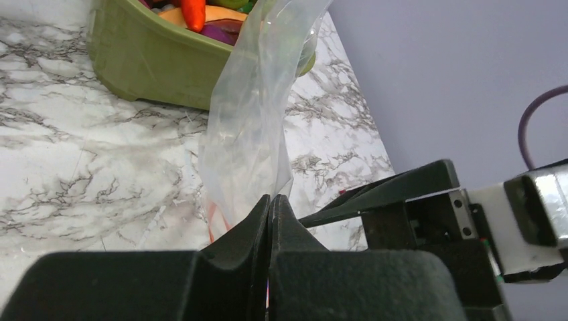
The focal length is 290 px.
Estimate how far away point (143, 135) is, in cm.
38.5
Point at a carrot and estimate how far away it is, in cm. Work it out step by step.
Position in the image: (195, 21)
Opposite edges: (183, 16), (205, 16)
Size in pixels = 205 - 183 = 22 px
Actual size ≈ 2.5 cm
Depth = focal length * actual size / size in pixels = 290 * 2.5 / 22 = 33.0 cm
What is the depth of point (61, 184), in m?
0.307
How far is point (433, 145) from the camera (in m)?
0.794
